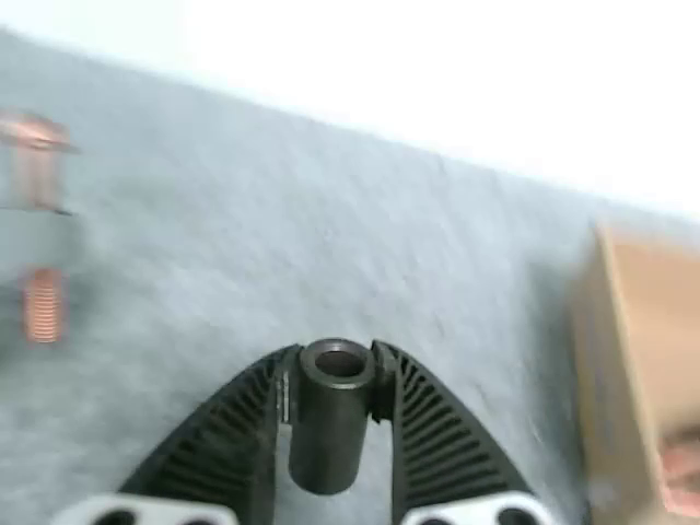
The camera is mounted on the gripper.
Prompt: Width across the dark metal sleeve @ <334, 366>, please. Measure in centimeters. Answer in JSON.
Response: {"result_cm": 1.6}

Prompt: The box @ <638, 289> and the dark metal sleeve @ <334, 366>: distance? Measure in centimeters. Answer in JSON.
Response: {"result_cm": 22.9}

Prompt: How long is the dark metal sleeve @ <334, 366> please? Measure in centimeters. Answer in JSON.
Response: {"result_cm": 3.9}

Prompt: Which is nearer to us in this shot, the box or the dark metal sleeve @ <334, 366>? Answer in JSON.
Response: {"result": "dark metal sleeve"}

